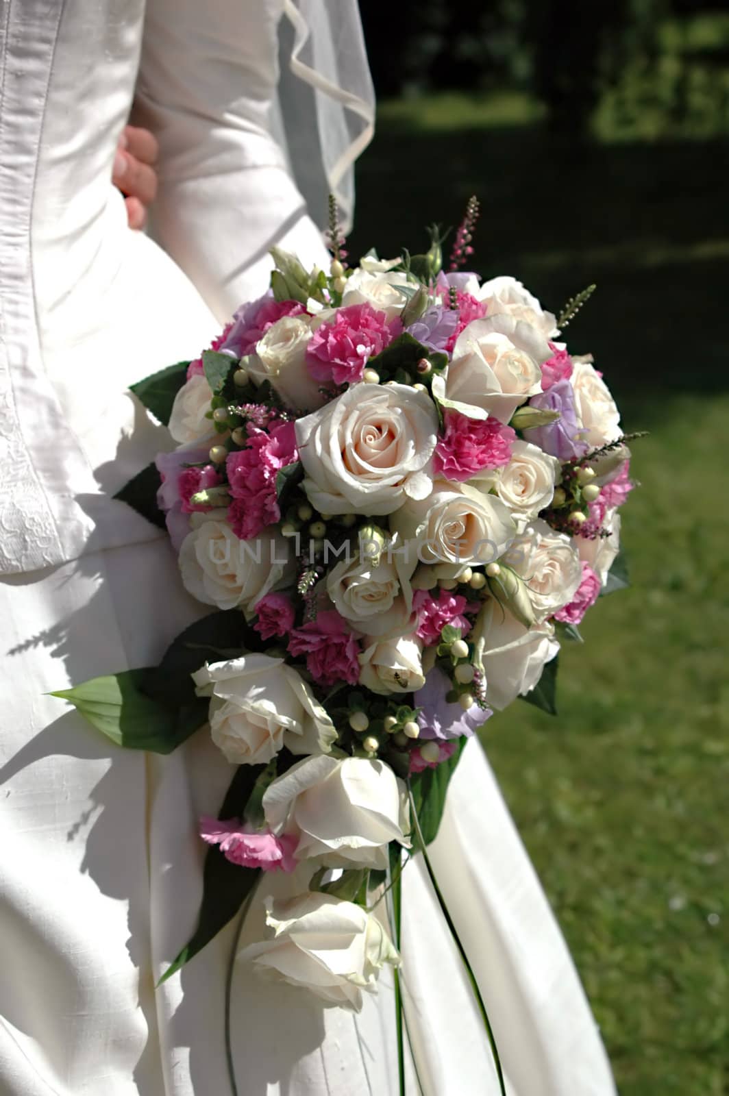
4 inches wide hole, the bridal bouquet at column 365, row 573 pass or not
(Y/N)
N

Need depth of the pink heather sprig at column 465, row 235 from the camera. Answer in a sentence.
Along the camera's viewing axis, the pink heather sprig at column 465, row 235 is 35.2 inches out.

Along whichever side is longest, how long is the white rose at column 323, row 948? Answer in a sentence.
The true length of the white rose at column 323, row 948, not its pixel size, is 2.8 inches.

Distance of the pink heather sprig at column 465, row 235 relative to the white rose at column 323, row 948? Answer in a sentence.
The distance separating the white rose at column 323, row 948 and the pink heather sprig at column 465, row 235 is roughly 14.4 inches.

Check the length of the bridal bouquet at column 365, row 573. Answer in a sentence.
The maximum extent of the bridal bouquet at column 365, row 573 is roughly 14.8 inches.

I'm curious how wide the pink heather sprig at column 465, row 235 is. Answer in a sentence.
To grasp the pink heather sprig at column 465, row 235, the gripper must open about 0.4 inches.

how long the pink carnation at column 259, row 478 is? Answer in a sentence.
Measured end to end, the pink carnation at column 259, row 478 is approximately 2.2 inches.

